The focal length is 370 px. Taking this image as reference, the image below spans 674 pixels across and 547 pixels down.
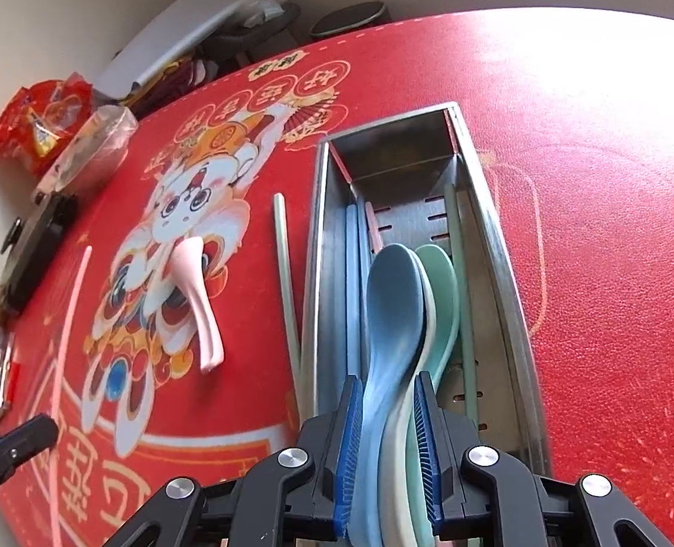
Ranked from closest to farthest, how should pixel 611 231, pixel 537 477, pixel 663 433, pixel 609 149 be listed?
pixel 537 477, pixel 663 433, pixel 611 231, pixel 609 149

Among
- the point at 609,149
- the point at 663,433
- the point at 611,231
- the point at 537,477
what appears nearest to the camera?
the point at 537,477

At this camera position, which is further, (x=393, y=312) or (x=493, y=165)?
(x=493, y=165)

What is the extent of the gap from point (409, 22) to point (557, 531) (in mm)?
538

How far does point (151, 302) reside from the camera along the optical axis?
11.85 inches

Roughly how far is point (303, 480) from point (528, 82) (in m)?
0.332

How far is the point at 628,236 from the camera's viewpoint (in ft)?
0.521

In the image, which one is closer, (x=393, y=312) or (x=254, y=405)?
(x=393, y=312)

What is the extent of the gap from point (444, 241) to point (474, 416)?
0.102 metres

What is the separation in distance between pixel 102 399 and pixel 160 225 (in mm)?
189

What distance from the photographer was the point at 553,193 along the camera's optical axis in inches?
7.61

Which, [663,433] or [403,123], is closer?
[663,433]

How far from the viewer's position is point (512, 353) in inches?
4.91

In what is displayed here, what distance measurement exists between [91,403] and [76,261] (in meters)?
0.276

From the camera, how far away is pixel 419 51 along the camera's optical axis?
0.348 meters

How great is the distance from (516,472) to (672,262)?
0.563ft

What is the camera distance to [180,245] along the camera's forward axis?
29.2cm

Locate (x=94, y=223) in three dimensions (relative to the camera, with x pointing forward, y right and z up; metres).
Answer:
(0.486, -0.388, 0.085)

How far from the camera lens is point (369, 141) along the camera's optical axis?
0.238 metres

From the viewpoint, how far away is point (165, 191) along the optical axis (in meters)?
0.402

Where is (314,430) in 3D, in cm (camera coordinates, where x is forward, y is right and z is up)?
(9.1, -0.7, -4.1)

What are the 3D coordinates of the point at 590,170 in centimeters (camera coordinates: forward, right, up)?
(19.0, 16.1, 7.1)

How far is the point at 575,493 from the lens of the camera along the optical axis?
0.055 meters
